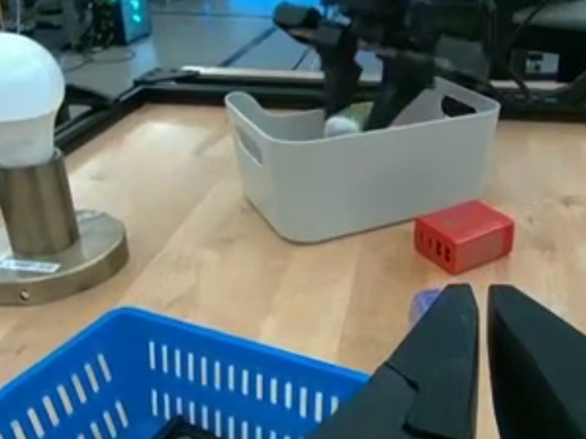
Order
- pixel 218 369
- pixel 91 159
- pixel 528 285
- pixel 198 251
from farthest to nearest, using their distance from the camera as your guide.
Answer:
pixel 91 159 > pixel 198 251 > pixel 528 285 > pixel 218 369

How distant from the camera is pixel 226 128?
0.787m

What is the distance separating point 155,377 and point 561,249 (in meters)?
0.319

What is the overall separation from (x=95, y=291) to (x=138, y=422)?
156 millimetres

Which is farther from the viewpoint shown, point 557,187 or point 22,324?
point 557,187

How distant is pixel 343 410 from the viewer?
6.6 centimetres

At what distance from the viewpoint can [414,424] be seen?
0.061 metres

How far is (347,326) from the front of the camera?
41.3 centimetres

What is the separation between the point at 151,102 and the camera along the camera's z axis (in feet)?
2.916

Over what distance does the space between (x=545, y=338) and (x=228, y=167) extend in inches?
23.78

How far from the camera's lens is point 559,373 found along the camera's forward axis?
2.72 inches

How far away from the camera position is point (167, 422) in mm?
335

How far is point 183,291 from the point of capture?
18.32 inches

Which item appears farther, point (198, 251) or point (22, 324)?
point (198, 251)

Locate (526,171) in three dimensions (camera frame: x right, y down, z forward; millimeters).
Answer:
(241, -49, 626)

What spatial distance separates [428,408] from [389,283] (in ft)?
1.292

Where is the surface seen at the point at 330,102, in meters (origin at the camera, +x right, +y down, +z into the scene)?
(0.032, -0.097, 0.531)

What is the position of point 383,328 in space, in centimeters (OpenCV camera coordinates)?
(5.9, 7.0, 40.8)

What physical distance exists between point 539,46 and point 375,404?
3.934ft

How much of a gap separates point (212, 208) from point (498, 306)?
1.649ft

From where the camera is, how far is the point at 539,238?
1.633ft

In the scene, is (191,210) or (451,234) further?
(191,210)

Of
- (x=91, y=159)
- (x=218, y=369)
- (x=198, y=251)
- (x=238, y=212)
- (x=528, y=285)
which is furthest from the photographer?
(x=91, y=159)
